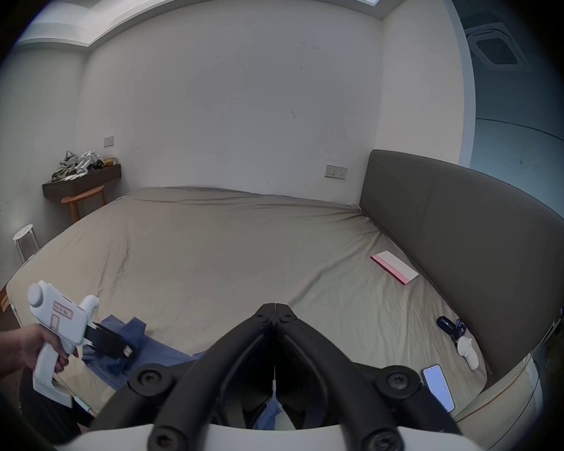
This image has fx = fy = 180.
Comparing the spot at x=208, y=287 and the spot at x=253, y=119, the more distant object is the spot at x=253, y=119.
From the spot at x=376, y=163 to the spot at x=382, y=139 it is 8.7 inches.
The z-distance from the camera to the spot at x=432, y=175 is 24.7 inches.
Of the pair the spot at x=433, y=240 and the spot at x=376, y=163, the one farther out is the spot at x=376, y=163.
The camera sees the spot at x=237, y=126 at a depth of 47.0 inches.
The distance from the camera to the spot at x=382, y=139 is 44.9 inches.
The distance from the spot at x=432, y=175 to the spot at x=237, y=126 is 50.3 inches.
